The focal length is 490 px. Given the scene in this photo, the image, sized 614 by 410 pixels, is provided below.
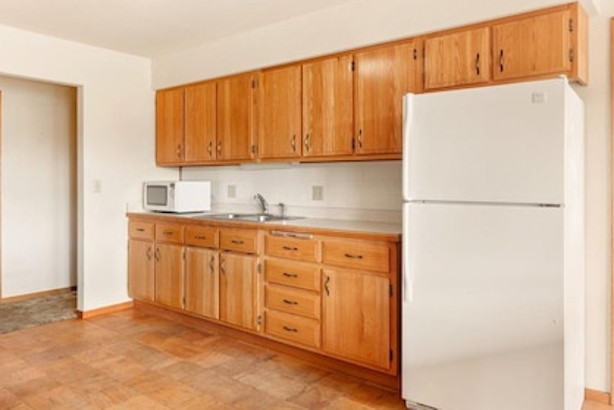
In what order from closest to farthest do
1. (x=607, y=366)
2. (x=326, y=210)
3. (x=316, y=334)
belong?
(x=607, y=366)
(x=316, y=334)
(x=326, y=210)

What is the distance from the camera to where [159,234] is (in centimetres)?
431

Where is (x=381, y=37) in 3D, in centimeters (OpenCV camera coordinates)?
(47, -105, 308)

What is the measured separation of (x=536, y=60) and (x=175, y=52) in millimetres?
3172

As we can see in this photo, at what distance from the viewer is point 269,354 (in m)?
3.43

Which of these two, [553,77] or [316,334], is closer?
[553,77]

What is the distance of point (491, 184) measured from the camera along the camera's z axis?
2246 millimetres

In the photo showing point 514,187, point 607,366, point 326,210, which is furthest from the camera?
point 326,210

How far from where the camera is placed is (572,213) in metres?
2.26

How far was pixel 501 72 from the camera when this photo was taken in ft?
8.60

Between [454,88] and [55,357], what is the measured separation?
3154 mm

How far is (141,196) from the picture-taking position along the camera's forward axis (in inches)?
187

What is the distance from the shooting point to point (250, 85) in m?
3.91

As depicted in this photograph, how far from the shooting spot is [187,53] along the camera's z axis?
441 cm

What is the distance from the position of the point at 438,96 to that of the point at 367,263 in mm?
1040

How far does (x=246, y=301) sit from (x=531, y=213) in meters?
2.13

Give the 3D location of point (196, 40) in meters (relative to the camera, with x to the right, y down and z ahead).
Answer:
(-0.93, -1.38, 4.16)

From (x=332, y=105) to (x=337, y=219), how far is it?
858 millimetres

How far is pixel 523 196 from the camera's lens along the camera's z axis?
216 cm

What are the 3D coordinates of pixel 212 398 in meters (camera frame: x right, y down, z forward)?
(-0.53, 1.09, 2.71)

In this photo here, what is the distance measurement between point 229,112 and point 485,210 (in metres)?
2.48

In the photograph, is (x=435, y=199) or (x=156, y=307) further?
(x=156, y=307)

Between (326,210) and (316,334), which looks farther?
(326,210)
